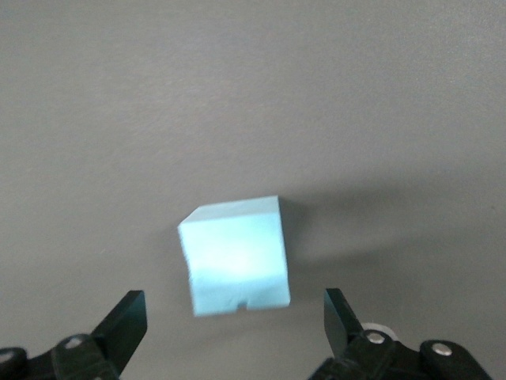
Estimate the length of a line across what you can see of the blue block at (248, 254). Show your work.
Actual size ≈ 6.1 cm
Endpoints: (186, 263), (283, 250)
Size in the image = √((283 - 186)² + (263 - 250)²) = 98 px
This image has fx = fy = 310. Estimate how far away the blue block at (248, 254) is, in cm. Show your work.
Depth = focal length · actual size / size in the image = 310 · 6.1 / 98 = 19.3 cm
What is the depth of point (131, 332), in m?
0.134
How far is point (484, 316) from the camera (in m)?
0.240
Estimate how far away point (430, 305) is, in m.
0.241
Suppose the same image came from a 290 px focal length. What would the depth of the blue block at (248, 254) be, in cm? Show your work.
Depth = focal length · actual size / size in the image = 290 · 6.1 / 98 = 18.1 cm
